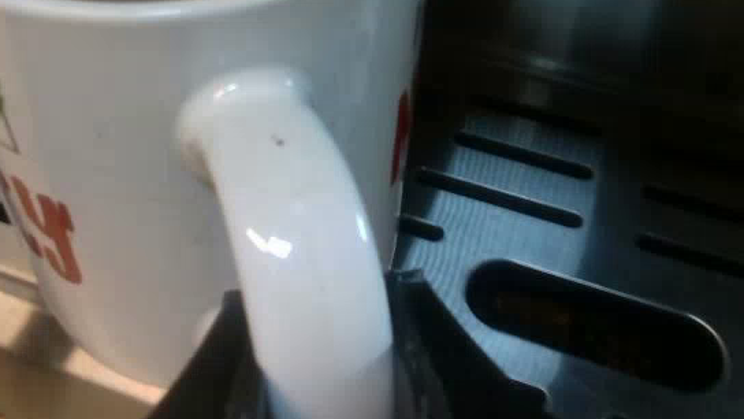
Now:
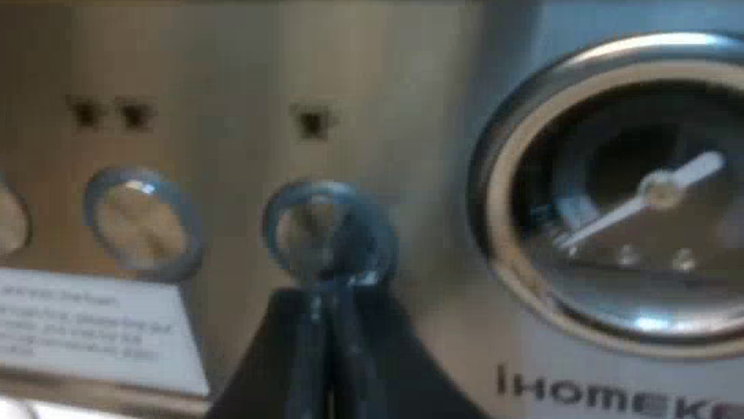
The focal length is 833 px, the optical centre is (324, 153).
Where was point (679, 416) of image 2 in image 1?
out of view
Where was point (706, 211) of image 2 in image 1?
out of view
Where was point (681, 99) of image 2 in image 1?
out of view
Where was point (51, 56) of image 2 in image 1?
out of view
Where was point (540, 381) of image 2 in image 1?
out of view
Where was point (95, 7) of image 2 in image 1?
out of view
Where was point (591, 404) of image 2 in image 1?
out of view
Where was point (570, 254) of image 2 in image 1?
out of view
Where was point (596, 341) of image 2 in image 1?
out of view
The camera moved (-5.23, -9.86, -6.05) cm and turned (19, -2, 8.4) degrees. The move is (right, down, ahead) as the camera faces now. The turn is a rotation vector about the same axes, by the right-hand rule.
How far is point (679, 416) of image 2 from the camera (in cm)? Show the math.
Match in image 1: out of view, so can't triangulate
Depth by eye: about 11.7 cm
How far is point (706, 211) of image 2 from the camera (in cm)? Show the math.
Match in image 1: out of view, so can't triangulate
Depth by eye: about 10.3 cm
